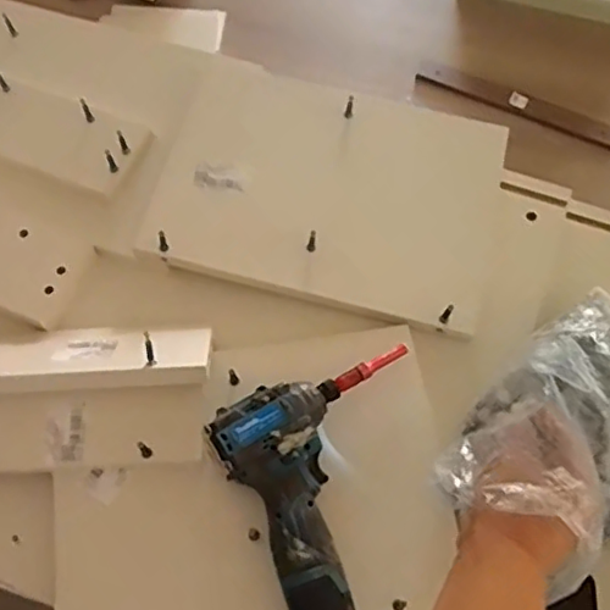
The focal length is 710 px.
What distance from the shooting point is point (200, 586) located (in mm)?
599

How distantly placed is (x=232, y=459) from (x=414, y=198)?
358mm

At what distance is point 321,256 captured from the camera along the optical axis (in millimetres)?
729

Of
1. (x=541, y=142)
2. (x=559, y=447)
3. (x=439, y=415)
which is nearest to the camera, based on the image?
(x=559, y=447)

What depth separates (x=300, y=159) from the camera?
0.77 m

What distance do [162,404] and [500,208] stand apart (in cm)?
42.1

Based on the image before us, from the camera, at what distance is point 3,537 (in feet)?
2.06

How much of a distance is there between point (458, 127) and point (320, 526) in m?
0.47

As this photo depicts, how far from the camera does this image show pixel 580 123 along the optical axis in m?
1.89

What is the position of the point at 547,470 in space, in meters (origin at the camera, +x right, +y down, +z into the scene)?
(0.170, 0.117, 0.509)

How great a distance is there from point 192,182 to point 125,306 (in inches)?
5.91

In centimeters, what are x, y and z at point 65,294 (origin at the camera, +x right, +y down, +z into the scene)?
(-24.5, -1.1, 71.5)

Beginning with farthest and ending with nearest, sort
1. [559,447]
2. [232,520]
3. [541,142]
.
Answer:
[541,142], [232,520], [559,447]

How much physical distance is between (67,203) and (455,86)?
4.764 feet

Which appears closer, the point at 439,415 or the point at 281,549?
the point at 281,549

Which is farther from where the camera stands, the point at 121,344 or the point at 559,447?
the point at 121,344

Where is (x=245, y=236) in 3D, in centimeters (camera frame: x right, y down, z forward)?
(-6.2, -7.1, 73.7)

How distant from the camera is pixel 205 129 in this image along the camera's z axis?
0.78 m

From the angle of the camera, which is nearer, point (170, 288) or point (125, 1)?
point (170, 288)

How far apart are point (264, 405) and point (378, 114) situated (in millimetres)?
377

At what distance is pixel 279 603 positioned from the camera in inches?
23.08

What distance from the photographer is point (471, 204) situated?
78.8cm

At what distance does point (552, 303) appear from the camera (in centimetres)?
74.8
